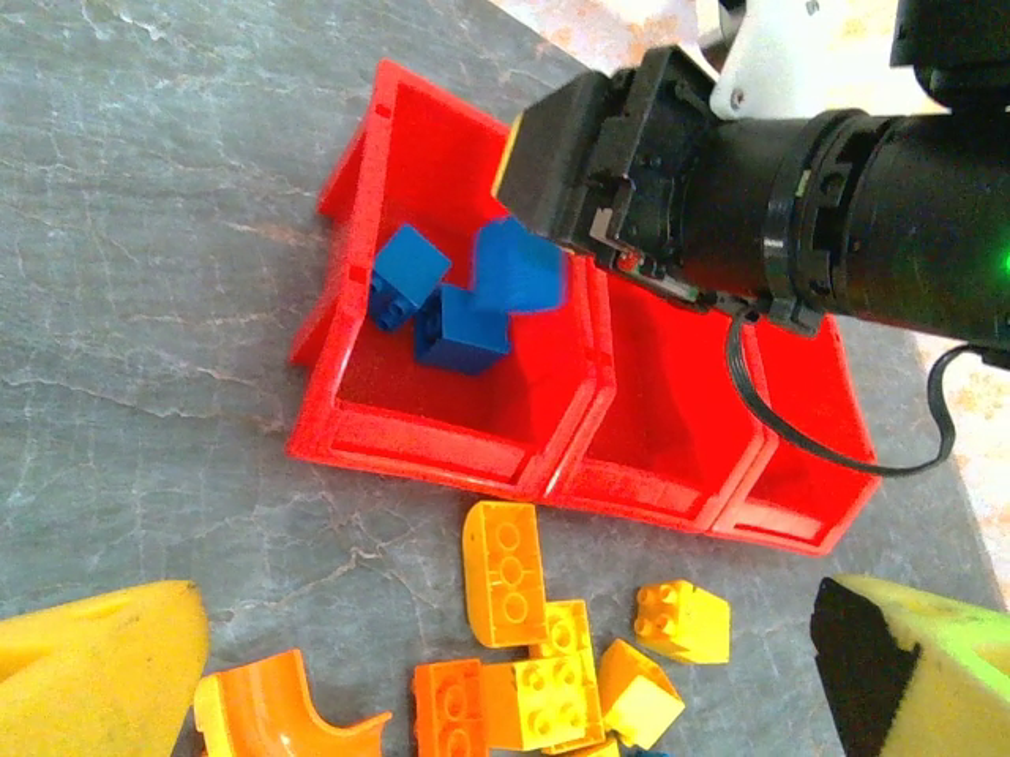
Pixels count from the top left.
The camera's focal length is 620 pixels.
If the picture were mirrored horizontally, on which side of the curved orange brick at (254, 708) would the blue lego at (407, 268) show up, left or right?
Left
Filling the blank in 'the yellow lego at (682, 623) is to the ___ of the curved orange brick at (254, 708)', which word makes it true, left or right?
Right
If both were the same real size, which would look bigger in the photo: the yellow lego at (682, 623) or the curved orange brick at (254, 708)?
The curved orange brick
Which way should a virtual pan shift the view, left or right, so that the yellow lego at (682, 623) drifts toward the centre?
Right
